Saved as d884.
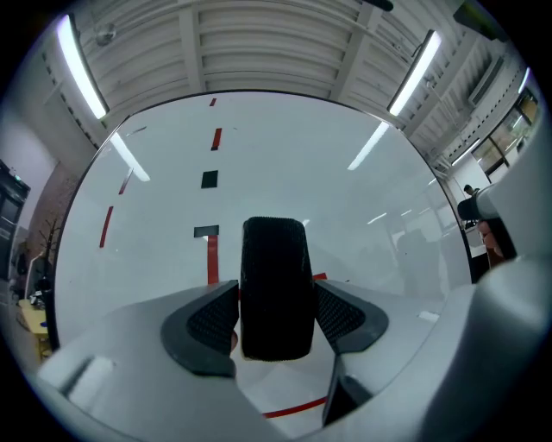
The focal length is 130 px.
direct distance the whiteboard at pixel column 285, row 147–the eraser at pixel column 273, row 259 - 184mm.
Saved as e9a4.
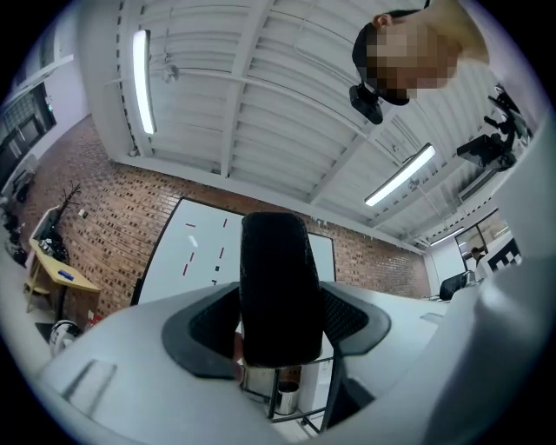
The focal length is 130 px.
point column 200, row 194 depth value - 1621mm.
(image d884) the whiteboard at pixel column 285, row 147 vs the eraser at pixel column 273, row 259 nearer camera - The eraser.
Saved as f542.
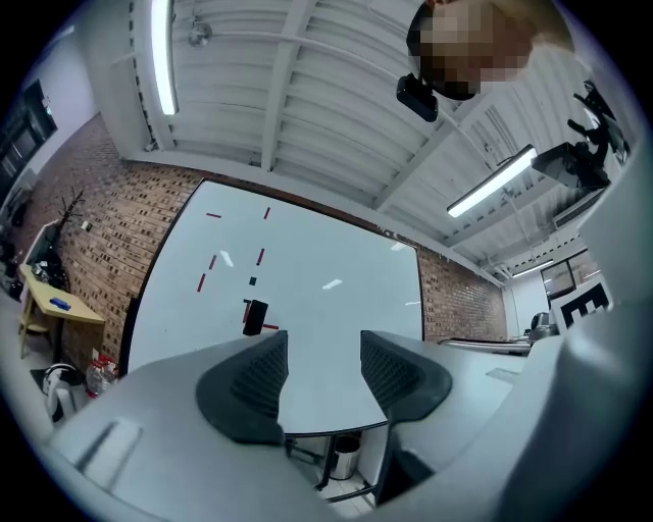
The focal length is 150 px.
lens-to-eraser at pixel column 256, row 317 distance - 445mm.
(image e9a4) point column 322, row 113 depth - 1220mm.
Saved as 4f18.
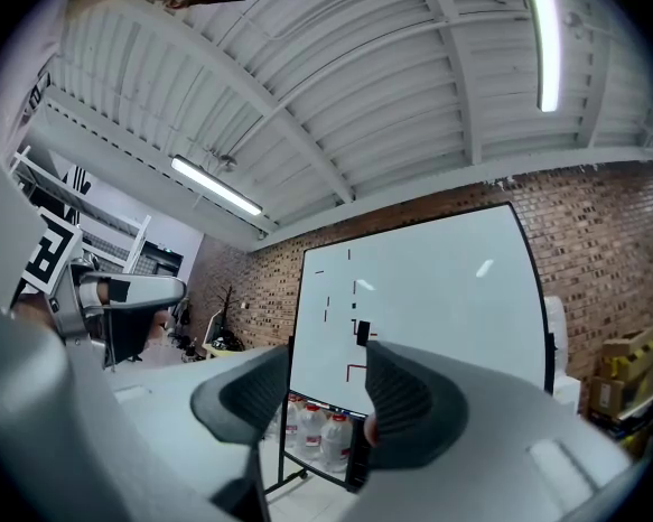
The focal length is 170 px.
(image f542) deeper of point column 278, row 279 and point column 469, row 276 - Point column 469, row 276.
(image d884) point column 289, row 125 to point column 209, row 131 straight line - 158mm.
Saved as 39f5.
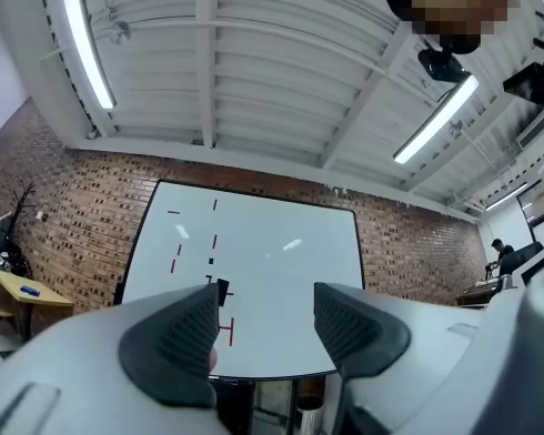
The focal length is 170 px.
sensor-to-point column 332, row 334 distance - 78mm.
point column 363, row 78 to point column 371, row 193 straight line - 1536mm.
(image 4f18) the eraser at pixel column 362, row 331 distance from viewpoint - 736mm.
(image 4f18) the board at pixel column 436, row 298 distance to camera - 609mm.
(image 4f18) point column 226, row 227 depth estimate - 2650mm.
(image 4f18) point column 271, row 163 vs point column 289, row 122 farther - Point column 271, row 163.
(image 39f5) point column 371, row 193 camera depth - 2234mm.
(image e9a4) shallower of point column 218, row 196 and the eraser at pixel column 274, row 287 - The eraser at pixel column 274, row 287.
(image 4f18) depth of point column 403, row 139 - 1420mm.
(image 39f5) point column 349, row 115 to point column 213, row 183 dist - 1656mm.
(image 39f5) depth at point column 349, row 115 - 1558mm.
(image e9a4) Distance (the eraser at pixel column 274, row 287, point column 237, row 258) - 703mm.
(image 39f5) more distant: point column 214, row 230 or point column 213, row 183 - Point column 213, row 183.
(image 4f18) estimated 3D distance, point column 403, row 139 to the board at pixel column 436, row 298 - 1648mm.
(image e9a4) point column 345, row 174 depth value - 1883mm.
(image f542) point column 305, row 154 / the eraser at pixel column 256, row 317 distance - 1806mm.
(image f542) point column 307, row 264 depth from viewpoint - 579mm.
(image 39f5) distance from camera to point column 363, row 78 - 1204mm.
